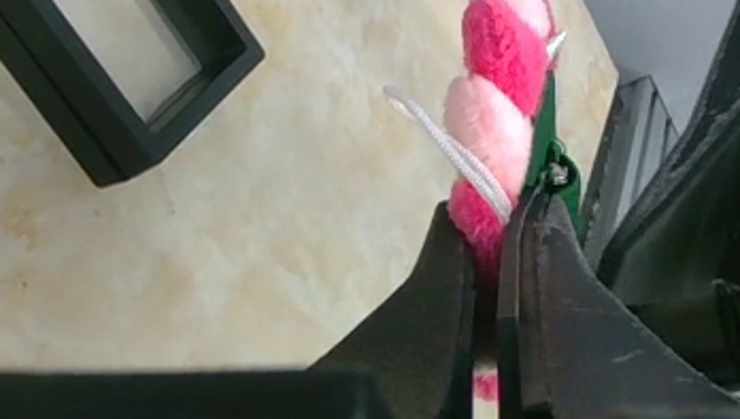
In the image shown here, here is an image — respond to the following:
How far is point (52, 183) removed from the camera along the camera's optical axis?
0.827 ft

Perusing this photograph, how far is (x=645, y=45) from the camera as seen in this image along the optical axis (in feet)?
2.470

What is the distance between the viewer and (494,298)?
0.373 feet

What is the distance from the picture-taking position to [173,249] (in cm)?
28.0

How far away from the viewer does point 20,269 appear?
239 mm

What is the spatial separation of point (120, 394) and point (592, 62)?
66.0 cm

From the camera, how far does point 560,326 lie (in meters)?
0.096

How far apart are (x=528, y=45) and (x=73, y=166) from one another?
0.162 meters

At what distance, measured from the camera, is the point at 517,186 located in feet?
0.429

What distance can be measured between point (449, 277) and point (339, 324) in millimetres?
226

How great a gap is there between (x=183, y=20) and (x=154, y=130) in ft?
0.182

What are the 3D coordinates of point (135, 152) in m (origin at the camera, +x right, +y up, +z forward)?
(-0.060, 0.016, 0.252)

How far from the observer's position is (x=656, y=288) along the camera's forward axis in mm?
186

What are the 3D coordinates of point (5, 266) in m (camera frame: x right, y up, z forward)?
(-0.086, -0.013, 0.236)

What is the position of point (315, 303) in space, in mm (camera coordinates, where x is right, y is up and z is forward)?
(-17, -31, 328)

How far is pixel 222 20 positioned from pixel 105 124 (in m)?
0.062

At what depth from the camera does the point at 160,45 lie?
296 millimetres

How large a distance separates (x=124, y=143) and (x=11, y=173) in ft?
0.089
